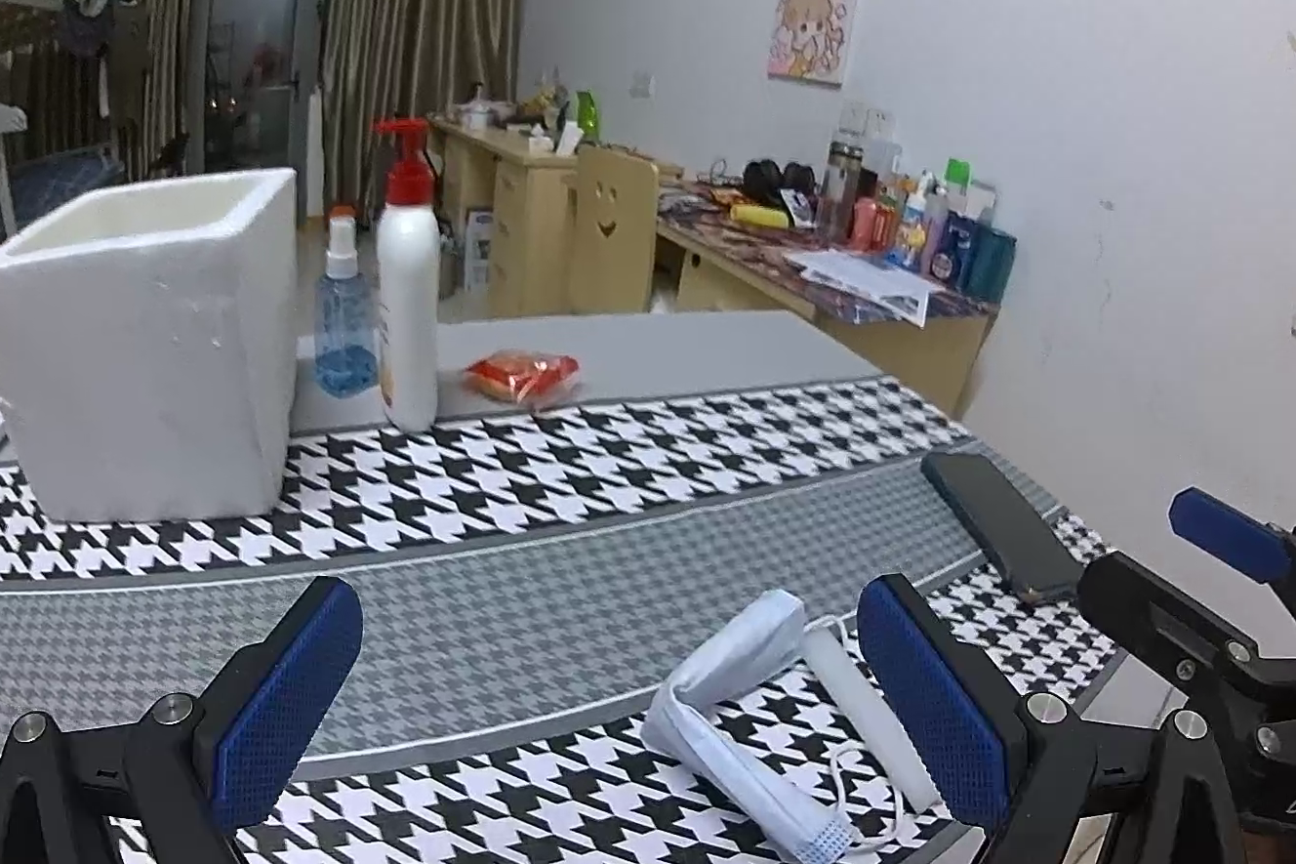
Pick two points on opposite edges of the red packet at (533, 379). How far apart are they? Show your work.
Real size ≈ 8.2 cm
Opposite edges: (464, 375), (573, 382)
Apparent size = √((573 - 464)² + (382 - 375)²) = 109 px
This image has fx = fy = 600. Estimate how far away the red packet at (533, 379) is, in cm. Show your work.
Depth = focal length × real size / apparent size = 600 × 8.2 / 109 = 45.1 cm
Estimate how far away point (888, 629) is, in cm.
9.5
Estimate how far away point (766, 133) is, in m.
1.584
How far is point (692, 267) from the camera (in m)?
1.067
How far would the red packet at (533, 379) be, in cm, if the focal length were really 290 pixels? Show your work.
Depth = focal length × real size / apparent size = 290 × 8.2 / 109 = 21.8 cm
